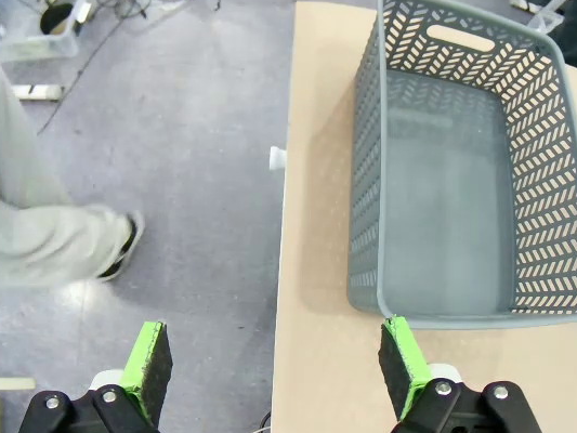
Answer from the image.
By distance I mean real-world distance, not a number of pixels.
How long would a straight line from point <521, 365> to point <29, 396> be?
about 56.1 inches
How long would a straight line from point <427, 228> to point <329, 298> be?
about 5.0 inches
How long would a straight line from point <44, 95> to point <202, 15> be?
about 27.9 inches
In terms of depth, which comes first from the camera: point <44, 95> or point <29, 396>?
point <29, 396>
